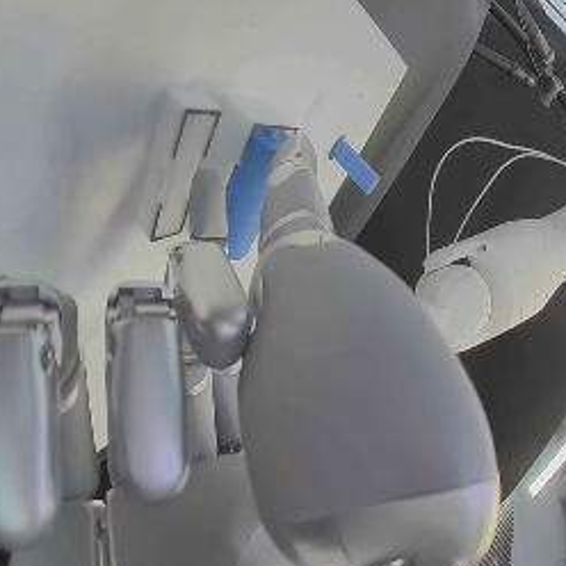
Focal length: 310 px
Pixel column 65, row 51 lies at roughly 2.5 in from the camera.
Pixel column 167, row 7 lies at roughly 3.2 in from the camera.
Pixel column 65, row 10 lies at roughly 2.2 in from the camera.
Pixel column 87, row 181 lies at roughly 3.9 in from the camera.
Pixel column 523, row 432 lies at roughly 34.9 in from the camera.
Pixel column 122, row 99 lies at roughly 3.5 in from the camera.
